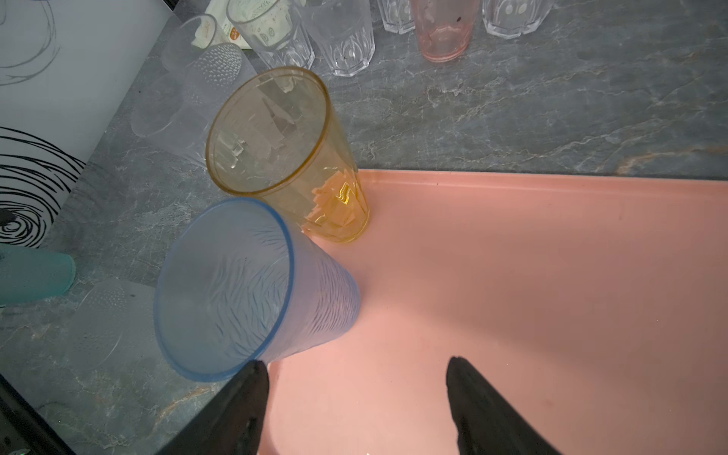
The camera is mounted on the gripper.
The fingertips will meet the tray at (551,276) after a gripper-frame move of 158 millimetres right, 38 millimetres down and 101 millimetres forward.
